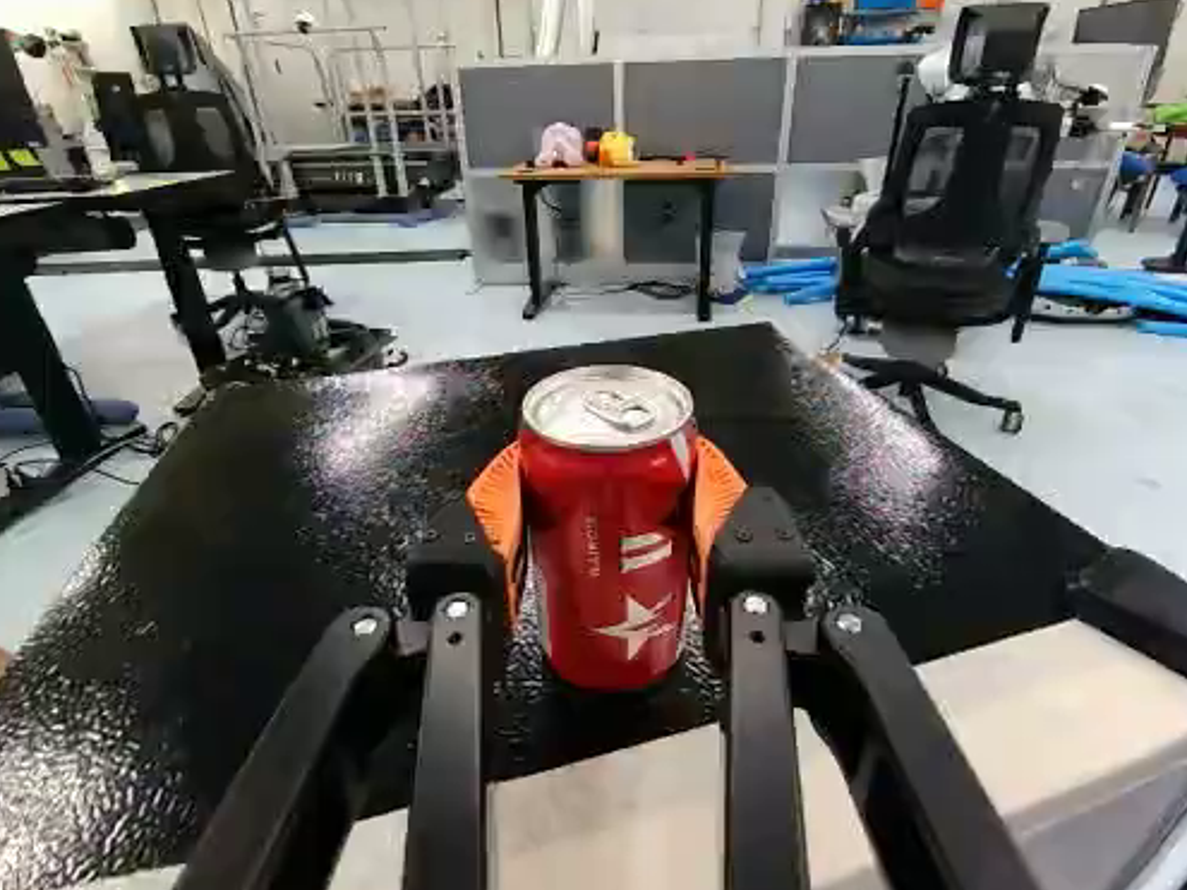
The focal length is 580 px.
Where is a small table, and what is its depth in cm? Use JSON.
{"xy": [615, 171], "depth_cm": 249.8}
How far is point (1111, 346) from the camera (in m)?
2.450
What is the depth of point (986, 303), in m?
1.687
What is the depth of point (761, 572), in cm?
13.3
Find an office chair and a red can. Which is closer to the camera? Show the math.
Office chair: pixel (962, 207), depth ≈ 161.0 cm
Red can: pixel (610, 533), depth ≈ 17.1 cm
Depths: 17.1 < 161.0
Answer: red can
